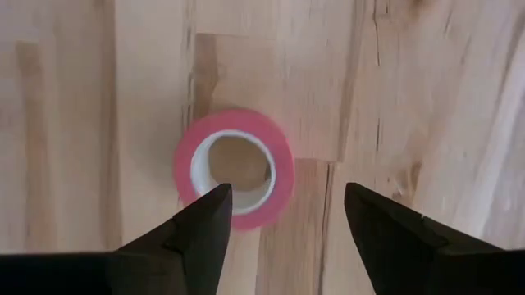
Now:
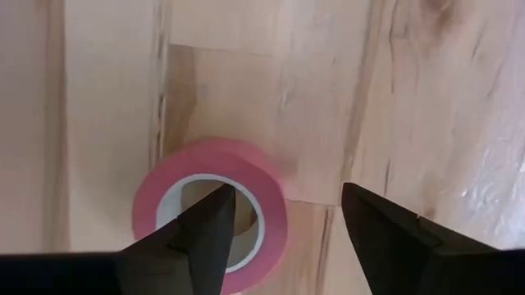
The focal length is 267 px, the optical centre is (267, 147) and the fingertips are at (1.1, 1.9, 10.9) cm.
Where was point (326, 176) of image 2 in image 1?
[327, 137]
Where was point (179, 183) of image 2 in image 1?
[206, 141]
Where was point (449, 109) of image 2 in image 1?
[428, 74]
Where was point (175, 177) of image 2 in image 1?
[203, 137]
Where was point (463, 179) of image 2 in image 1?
[445, 135]
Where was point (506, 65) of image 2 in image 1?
[476, 34]
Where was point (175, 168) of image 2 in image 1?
[202, 130]
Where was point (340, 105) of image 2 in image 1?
[334, 79]
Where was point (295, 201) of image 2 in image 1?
[301, 158]
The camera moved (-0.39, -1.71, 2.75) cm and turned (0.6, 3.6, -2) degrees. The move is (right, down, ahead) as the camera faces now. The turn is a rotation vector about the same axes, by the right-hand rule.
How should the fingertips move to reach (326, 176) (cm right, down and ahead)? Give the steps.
Match in image 1: (327, 137)
Lens distortion: small
With the camera's turn undone = (327, 137) rotated by (-0.6, -3.6, 2) degrees = (310, 142)
Disparity in y = 142 − 176 = -34 px
Pixels from centre = 142 − 147 = -5 px
Depth = (focal length × move down − pixels from centre × move ahead) / disparity = (267 × (-1.71) − (-5) × 2.75) / (-34) = (-456.57 − (-13.75)) / (-34) = -442.82 / (-34) = 13.0 cm
Right of the camera = (x − centre x) × depth / focal length = (326 − 267) × 13.0 / 267 = 2.9 cm
Down from the camera = (y − centre y) × depth / focal length = (176 − 147) × 13.0 / 267 = 1.4 cm
Offset = (right, down, depth) − fingertips = (2.9, 1.4, 13.0) − (1.1, 1.9, 10.9) = (1.8, -0.5, 2.1) cm
Would the fingertips close on that exact spot? no
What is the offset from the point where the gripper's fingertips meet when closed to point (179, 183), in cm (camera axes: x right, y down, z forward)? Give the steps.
Match in image 1: (206, 141)
Lens distortion: small
With the camera's turn undone = (206, 141) rotated by (-0.6, -3.6, 2) degrees = (188, 141)
Disparity in y = 141 − 183 = -42 px
Pixels from centre = 141 − 147 = -6 px
Depth = (focal length × move down − pixels from centre × move ahead) / disparity = (267 × (-1.71) − (-6) × 2.75) / (-42) = (-456.57 − (-16.5)) / (-42) = -440.07 / (-42) = 10.5 cm
Right of the camera = (x − centre x) × depth / focal length = (179 − 267) × 10.5 / 267 = -3.5 cm
Down from the camera = (y − centre y) × depth / focal length = (183 − 147) × 10.5 / 267 = 1.4 cm
Offset = (right, down, depth) − fingertips = (-3.5, 1.4, 10.5) − (1.1, 1.9, 10.9) = (-4.6, -0.5, -0.4) cm
Would the fingertips close on that exact spot? maybe
